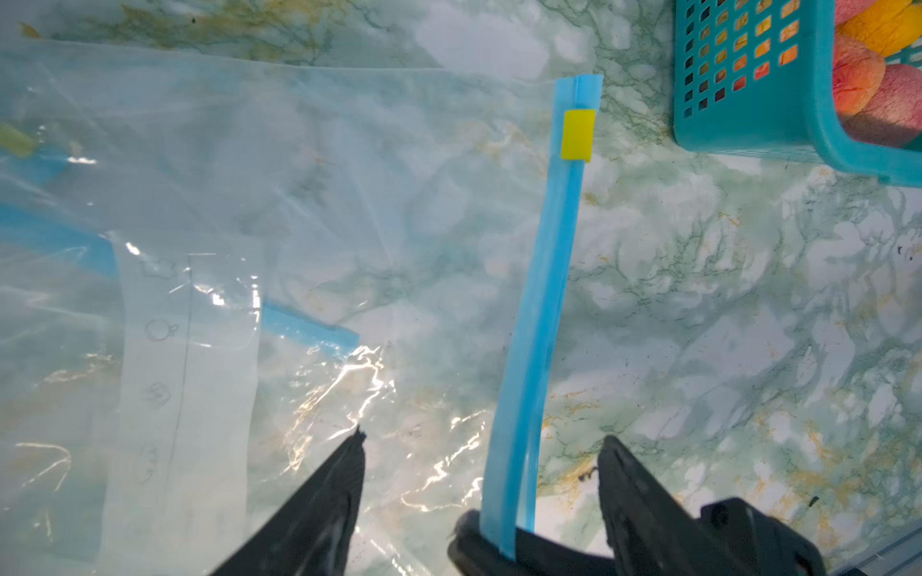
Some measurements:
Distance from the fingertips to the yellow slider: 98 millimeters.
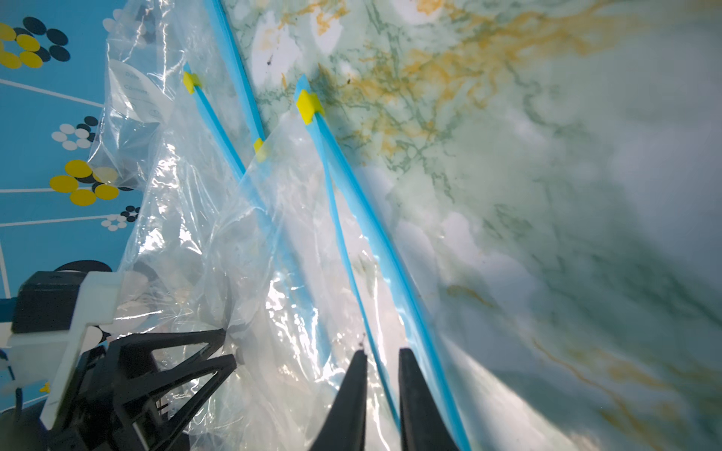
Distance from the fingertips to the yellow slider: 118 millimeters.
